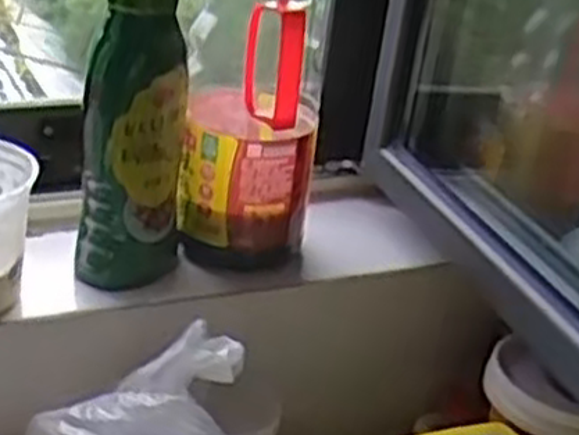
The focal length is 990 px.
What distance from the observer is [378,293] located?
88.3 cm

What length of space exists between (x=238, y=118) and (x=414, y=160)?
0.17m

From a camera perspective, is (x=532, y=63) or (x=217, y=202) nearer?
(x=217, y=202)

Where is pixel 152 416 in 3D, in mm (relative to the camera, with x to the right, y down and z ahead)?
(-86, 125, 617)

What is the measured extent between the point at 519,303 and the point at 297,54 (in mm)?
247

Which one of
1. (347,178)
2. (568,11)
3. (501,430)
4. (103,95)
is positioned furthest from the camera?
(347,178)

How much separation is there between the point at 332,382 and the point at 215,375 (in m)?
0.27

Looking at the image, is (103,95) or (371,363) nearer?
(103,95)

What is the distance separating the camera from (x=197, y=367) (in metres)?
0.69

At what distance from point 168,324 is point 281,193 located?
14.3 centimetres

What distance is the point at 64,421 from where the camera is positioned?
641mm

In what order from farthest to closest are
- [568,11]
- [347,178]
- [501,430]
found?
1. [347,178]
2. [568,11]
3. [501,430]

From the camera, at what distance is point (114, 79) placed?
711mm

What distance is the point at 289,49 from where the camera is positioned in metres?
0.76

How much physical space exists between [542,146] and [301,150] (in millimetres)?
231

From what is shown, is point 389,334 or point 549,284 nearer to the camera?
point 549,284

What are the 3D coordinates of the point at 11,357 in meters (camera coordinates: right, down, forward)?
(-0.205, 0.104, 0.716)

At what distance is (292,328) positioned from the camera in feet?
2.92

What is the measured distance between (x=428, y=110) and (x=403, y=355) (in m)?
0.29

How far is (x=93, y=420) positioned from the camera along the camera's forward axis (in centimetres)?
63.3

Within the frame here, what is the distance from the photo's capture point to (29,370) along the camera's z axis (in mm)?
720

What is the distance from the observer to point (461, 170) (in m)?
0.92

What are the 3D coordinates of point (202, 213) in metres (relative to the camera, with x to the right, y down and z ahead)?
(-0.073, -0.004, 0.821)
